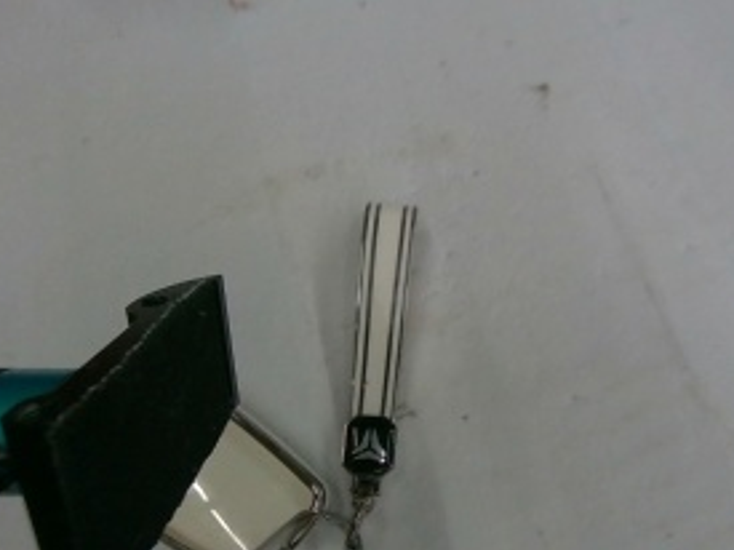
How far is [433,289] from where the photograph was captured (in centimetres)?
20.6

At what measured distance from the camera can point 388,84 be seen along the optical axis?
0.786 ft

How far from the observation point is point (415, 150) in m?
0.227

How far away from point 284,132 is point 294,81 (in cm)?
2.5

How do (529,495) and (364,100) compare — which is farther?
(364,100)

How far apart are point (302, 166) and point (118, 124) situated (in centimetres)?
7.4

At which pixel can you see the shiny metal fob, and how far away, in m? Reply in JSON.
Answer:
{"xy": [238, 511], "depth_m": 0.172}

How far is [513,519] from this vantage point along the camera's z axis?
0.177 meters

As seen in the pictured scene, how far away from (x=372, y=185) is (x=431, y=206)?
0.078 feet

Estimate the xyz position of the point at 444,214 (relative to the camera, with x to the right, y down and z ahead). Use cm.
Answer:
(3.0, -2.3, 21.7)

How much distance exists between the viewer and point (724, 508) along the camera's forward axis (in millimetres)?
173

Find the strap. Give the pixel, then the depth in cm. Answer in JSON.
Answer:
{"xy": [385, 316], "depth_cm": 19.2}

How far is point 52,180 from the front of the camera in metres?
0.228

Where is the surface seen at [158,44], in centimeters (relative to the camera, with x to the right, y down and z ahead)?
(-8.5, -9.6, 25.1)

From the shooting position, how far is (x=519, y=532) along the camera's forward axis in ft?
0.575

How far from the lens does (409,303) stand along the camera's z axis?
0.204 meters

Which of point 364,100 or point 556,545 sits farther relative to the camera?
point 364,100

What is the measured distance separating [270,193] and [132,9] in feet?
0.359

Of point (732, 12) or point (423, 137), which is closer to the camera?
point (423, 137)
